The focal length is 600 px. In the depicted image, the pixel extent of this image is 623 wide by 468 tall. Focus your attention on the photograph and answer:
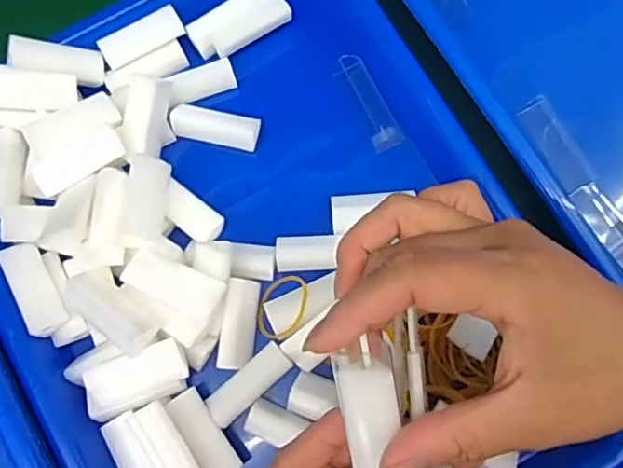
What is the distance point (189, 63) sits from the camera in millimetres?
346

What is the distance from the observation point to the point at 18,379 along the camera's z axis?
0.953ft

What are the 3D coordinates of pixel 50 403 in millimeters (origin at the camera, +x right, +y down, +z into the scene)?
(-124, 80, 289)

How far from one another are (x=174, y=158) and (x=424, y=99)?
0.456ft

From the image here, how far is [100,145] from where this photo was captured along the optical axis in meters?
0.314

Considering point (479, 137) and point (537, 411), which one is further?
point (479, 137)

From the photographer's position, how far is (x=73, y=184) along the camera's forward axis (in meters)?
0.309

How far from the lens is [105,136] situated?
12.40 inches

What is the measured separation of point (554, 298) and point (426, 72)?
0.556 ft

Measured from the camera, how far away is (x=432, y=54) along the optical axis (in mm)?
319

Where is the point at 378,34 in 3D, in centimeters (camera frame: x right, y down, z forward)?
(3.6, -10.7, 32.4)

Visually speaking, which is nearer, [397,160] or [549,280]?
[549,280]

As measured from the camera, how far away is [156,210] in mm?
305

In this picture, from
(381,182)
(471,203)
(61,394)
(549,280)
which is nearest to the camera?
(549,280)

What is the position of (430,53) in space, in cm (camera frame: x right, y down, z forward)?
(6.3, -9.6, 31.9)

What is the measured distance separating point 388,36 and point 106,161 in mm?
163

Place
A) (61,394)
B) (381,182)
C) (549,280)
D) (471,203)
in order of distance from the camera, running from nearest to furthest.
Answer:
1. (549,280)
2. (471,203)
3. (61,394)
4. (381,182)

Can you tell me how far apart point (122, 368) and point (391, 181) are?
168 millimetres

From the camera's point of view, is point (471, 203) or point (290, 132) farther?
point (290, 132)

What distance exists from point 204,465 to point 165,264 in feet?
0.318

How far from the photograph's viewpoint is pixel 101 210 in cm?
29.8

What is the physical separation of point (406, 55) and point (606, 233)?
0.472ft

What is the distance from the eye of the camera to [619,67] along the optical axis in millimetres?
341
